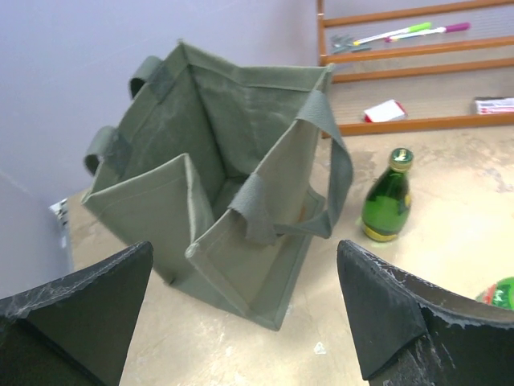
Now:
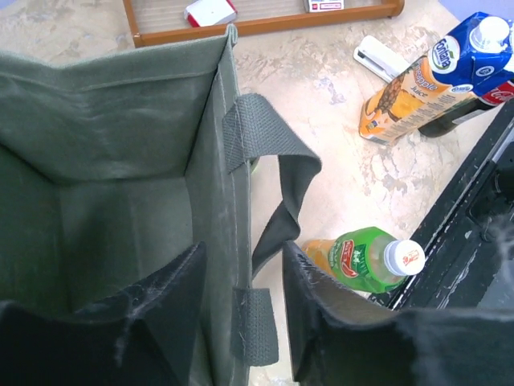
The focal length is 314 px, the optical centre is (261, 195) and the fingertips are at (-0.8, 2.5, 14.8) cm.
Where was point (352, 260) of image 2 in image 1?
[492, 299]
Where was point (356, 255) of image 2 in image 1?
[499, 294]
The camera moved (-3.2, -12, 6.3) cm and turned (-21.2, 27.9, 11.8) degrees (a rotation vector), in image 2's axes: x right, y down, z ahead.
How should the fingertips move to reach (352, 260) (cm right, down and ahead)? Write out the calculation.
Match in image 1: (492, 299)
Lens distortion: small
Corrected for the turn = (492, 299) rotated by (21.2, -27.9, -11.8) degrees = (306, 145)
Disparity in y = 145 - 260 = -115 px
Pixels from centre = 145 - 195 = -50 px
Depth = (focal length * move down - pixels from centre * move ahead) / disparity = (314 * (-12) - (-50) * 6.3) / (-115) = (-3768 - (-315)) / (-115) = -3453 / (-115) = 30.0 cm
Right of the camera = (x - centre x) * depth / focal length = (352 - 261) * 30.0 / 314 = 8.7 cm
Down from the camera = (y - centre y) * depth / focal length = (260 - 195) * 30.0 / 314 = 6.2 cm
From the fingertips = (right, down, depth) - fingertips = (8.7, 6.2, 30.0) - (-0.8, 2.5, 14.8) = (9.5, 3.7, 15.2) cm
Is that point where the fingertips would close? no
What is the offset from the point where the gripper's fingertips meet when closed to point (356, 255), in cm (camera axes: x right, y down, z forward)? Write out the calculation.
Match in image 1: (499, 294)
Lens distortion: small
Corrected for the turn = (499, 294) rotated by (21.2, -27.9, -11.8) degrees = (310, 140)
Disparity in y = 140 - 255 = -115 px
Pixels from centre = 140 - 195 = -55 px
Depth = (focal length * move down - pixels from centre * move ahead) / disparity = (314 * (-12) - (-55) * 6.3) / (-115) = (-3768 - (-346.5)) / (-115) = -3421.5 / (-115) = 29.8 cm
Right of the camera = (x - centre x) * depth / focal length = (356 - 261) * 29.8 / 314 = 9.0 cm
Down from the camera = (y - centre y) * depth / focal length = (255 - 195) * 29.8 / 314 = 5.7 cm
From the fingertips = (right, down, depth) - fingertips = (9.0, 5.7, 29.8) - (-0.8, 2.5, 14.8) = (9.8, 3.2, 15.0) cm
Is that point where the fingertips would close? no
